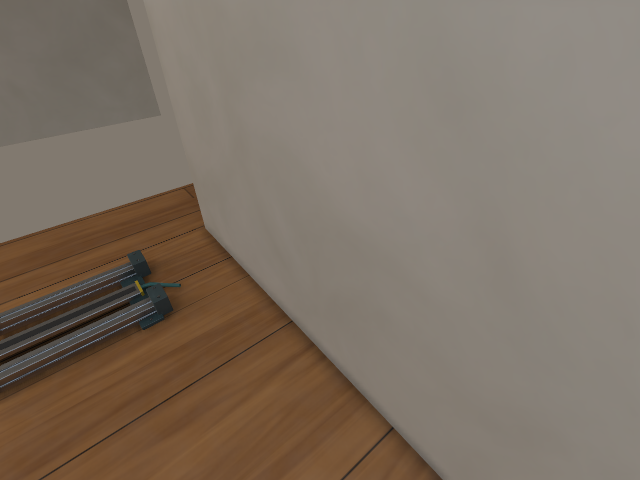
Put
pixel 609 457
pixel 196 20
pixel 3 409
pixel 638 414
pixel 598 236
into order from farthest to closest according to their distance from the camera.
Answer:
1. pixel 3 409
2. pixel 196 20
3. pixel 609 457
4. pixel 638 414
5. pixel 598 236

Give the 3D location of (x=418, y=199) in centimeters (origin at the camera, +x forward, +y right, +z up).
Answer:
(39.1, 11.8, 4.8)

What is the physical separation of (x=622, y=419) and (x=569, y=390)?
0.04 m

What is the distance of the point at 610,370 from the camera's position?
296mm

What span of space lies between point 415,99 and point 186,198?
1.31m

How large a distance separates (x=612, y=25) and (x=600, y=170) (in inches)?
3.74

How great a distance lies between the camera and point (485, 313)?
1.245 ft

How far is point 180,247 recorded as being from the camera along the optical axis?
46.07 inches

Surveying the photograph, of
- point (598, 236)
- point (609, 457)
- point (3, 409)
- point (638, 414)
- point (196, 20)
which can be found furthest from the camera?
point (3, 409)

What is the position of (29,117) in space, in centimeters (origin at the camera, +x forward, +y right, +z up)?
(199.5, -177.2, 74.7)

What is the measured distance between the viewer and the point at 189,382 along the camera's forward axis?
2.505 feet

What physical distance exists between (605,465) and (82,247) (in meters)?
1.44

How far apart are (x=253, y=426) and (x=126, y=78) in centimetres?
242.7

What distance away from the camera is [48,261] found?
1.12 metres

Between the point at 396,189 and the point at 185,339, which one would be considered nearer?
the point at 396,189

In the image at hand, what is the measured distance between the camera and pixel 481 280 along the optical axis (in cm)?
36.6

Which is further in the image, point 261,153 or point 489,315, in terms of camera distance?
point 261,153

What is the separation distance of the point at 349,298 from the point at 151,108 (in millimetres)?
2440

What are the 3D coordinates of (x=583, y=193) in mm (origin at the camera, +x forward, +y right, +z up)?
(259, 208, 37)

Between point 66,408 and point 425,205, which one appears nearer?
point 425,205

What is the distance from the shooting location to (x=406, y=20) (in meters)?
0.32

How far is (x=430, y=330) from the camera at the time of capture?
46.7 centimetres

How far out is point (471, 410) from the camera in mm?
466
